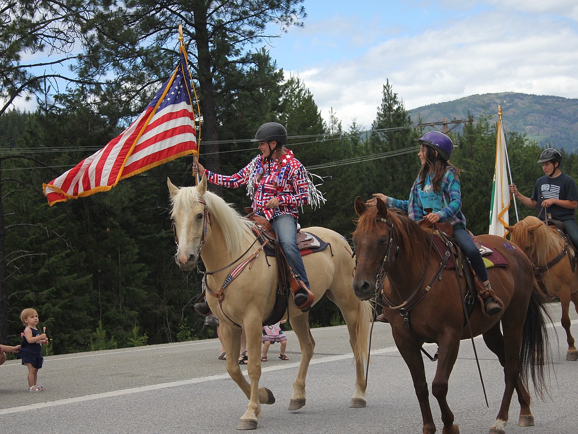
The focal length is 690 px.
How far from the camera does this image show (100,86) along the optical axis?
77.3 feet

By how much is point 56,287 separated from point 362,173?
2499cm

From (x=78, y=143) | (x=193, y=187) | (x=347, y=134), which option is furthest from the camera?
(x=347, y=134)

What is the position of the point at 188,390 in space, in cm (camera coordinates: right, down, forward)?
(-126, 217, 859)

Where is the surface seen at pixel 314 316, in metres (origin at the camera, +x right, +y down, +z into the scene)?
(1.49, 5.84, 40.48)

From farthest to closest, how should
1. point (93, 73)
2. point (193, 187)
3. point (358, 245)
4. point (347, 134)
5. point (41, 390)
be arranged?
1. point (347, 134)
2. point (93, 73)
3. point (41, 390)
4. point (193, 187)
5. point (358, 245)

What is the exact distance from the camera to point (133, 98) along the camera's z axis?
2551 cm

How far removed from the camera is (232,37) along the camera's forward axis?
26.8 m

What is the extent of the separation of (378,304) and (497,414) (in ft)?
6.42

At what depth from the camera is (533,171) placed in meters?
54.0

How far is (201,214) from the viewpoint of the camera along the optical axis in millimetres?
6626

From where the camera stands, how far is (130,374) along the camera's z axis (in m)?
10.3

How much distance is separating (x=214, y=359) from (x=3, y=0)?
50.1 ft

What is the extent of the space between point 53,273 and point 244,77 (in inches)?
436

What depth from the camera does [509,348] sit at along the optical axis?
6488 millimetres

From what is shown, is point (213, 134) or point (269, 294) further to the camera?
point (213, 134)

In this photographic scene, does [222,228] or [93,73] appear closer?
[222,228]

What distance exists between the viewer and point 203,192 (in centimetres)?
682

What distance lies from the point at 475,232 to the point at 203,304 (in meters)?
40.7

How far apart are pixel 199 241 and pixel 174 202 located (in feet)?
1.48

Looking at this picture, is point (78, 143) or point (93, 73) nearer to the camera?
point (93, 73)

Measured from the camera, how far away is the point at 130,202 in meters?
30.7

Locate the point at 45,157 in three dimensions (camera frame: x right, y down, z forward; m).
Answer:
(-9.74, -2.39, 27.38)
